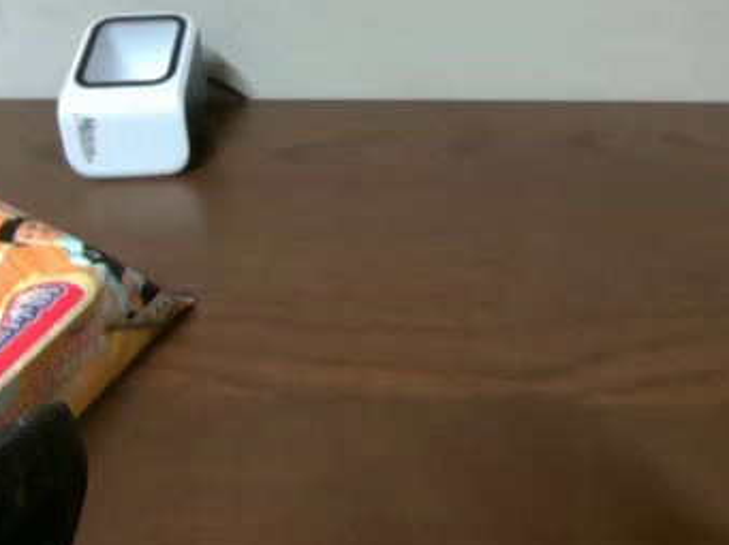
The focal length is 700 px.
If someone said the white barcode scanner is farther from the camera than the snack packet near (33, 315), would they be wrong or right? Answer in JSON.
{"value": "right"}
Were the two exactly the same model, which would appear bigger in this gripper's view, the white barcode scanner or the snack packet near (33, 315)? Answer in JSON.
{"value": "the snack packet"}
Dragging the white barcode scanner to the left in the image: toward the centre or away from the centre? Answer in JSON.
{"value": "away from the centre"}
